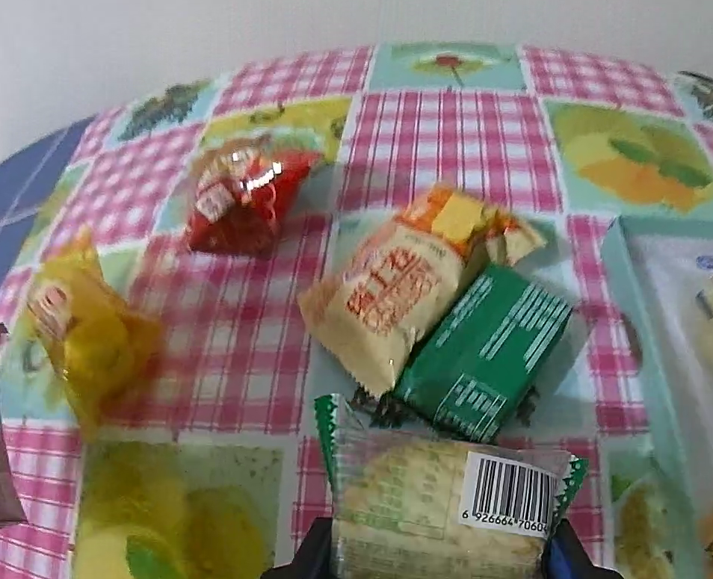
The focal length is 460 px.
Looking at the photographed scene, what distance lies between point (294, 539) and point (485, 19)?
1.345 feet

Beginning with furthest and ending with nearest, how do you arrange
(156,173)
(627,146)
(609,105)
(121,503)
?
(156,173), (609,105), (627,146), (121,503)

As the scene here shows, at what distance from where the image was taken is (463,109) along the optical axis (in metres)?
0.298

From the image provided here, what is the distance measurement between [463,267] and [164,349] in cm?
15.6

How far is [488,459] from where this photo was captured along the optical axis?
0.334 feet

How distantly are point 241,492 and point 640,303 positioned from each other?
184 mm

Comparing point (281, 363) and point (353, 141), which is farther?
point (353, 141)

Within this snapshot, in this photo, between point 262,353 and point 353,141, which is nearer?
point 262,353

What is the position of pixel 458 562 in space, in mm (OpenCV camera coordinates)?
(22, 61, 88)

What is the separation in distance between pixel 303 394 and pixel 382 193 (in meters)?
0.124

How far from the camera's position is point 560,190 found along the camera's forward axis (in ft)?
0.793

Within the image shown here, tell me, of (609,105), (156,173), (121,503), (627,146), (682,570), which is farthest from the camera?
(156,173)

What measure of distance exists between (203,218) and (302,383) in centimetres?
9.4

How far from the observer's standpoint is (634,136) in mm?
266

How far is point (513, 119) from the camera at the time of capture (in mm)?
285

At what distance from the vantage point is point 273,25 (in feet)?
1.229

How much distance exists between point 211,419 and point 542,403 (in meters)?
0.147

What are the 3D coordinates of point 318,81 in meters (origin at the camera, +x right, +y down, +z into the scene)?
(-0.037, -0.173, 0.351)

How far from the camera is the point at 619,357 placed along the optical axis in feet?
0.596

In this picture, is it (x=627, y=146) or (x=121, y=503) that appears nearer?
(x=121, y=503)

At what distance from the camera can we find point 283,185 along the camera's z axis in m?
0.220

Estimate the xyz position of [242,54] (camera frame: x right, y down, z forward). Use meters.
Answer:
(-0.116, -0.232, 0.397)

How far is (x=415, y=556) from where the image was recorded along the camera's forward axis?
0.091 m
